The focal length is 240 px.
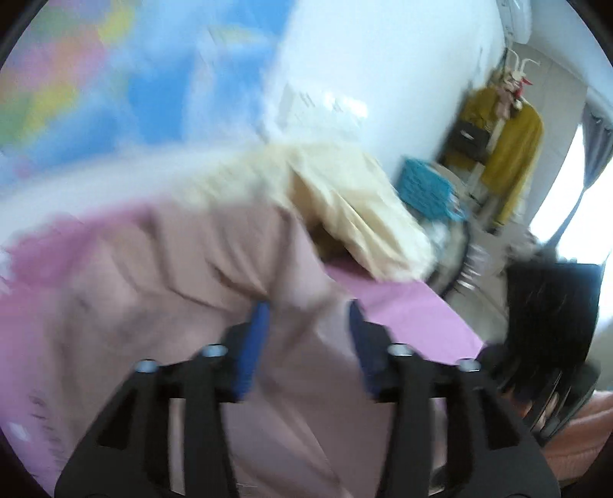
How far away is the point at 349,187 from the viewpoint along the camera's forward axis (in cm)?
38.1

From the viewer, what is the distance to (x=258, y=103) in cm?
33.1

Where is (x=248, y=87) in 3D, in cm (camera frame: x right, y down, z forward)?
(-8.9, -24.9, 30.0)

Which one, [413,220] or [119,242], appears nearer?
[119,242]

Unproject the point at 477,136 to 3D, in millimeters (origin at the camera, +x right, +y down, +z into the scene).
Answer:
(747, -488, 749)

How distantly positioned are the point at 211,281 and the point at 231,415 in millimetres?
152

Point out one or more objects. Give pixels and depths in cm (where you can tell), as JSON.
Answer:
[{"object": "dusty-pink zip jacket", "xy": [161, 291], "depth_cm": 24.7}, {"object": "purple-pink sheet", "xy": [414, 310], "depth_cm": 37.6}, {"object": "yellow coat", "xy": [510, 153]}, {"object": "teal basket", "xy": [425, 187], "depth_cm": 74.5}, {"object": "cream garment", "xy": [344, 199]}]

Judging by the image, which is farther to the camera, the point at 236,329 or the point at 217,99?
the point at 217,99

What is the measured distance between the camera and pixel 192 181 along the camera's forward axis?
345mm

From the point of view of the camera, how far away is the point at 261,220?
0.28 meters

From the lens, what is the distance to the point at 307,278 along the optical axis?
10.13 inches

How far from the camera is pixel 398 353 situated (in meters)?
0.08

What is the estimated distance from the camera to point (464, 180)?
2.890 ft

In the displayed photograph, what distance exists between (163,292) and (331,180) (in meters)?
0.30

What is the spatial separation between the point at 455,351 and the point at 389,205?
288 mm

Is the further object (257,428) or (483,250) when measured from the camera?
(483,250)

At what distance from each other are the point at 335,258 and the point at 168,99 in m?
0.36

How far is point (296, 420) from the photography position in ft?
0.62
